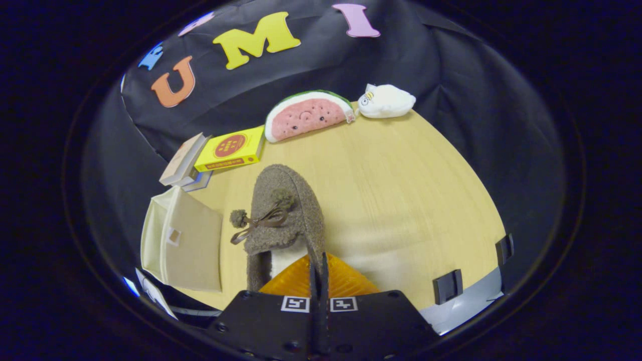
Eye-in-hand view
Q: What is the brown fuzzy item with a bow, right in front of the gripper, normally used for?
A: Wearing on a foot
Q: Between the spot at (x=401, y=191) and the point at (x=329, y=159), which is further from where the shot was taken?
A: the point at (x=329, y=159)
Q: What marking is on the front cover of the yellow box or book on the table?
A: It has a round red design on its yellow cover.
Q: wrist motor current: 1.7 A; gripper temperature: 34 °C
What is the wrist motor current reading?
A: 1.7 A
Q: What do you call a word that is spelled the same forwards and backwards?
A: A palindrome
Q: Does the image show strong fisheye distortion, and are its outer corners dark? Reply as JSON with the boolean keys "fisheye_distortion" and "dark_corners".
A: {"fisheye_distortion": true, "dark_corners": true}
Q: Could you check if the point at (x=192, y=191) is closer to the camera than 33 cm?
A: no
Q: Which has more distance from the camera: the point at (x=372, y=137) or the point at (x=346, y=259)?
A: the point at (x=372, y=137)
